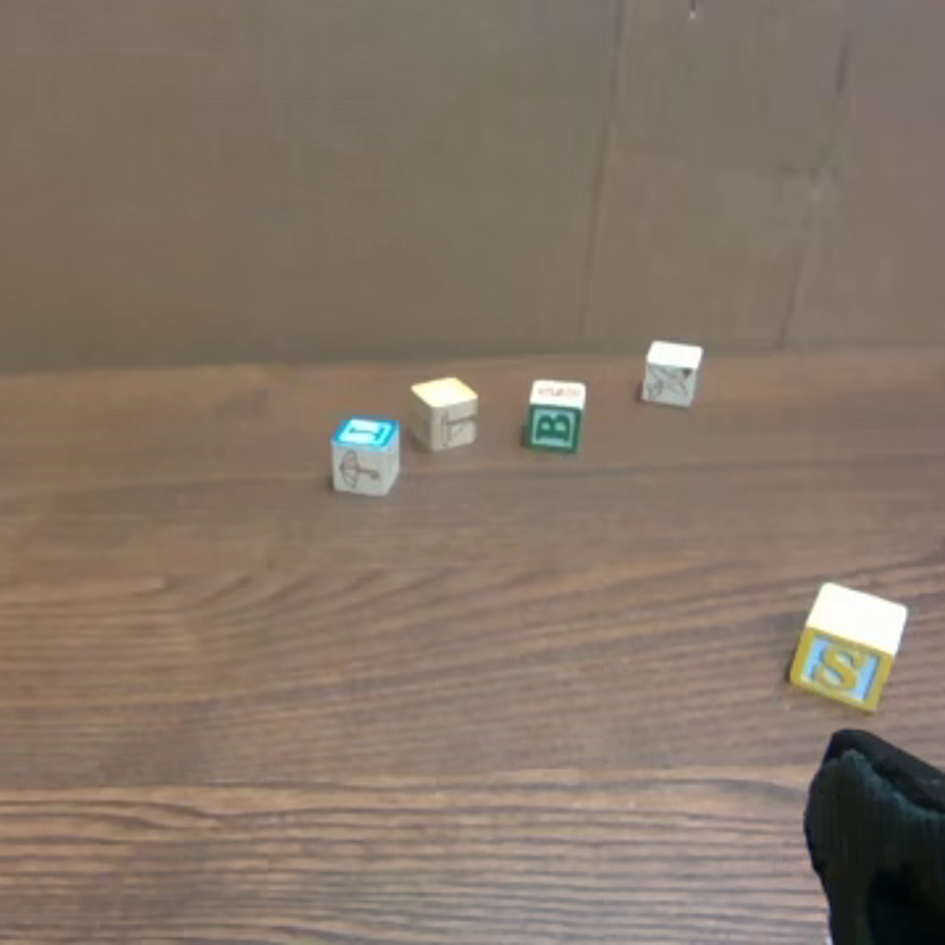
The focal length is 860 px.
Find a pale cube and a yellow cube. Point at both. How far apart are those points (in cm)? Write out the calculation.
Pale cube: at (366, 437), depth ≈ 45.4 cm
Yellow cube: at (857, 620), depth ≈ 31.6 cm
Gap across the image ≈ 19.6 cm
Depth gap = 45.4 - 31.6 = 13.8 cm
Distance = √(gap across the image² + depth gap²) = √(19.6² + 13.8²) = 24.0 cm
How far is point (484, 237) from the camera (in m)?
0.59
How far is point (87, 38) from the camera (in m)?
0.55
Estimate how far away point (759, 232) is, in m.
0.58
